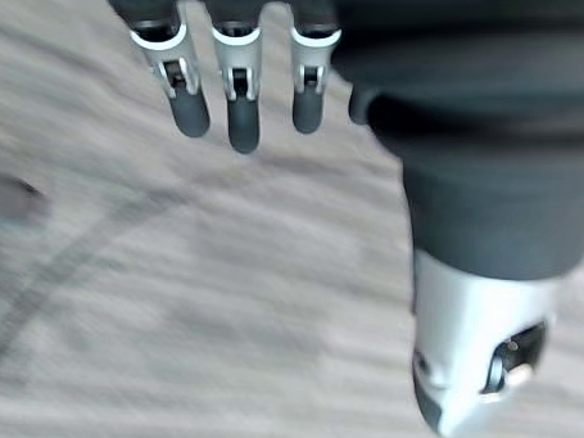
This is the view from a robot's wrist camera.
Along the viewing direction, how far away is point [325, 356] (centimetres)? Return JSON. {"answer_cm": 74.1}
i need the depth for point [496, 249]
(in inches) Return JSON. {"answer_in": 3.2}
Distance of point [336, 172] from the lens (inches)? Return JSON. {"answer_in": 28.5}
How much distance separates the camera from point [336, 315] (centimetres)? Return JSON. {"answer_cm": 74.5}
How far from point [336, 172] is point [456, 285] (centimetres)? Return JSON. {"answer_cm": 58.7}
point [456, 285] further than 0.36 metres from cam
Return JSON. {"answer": false}
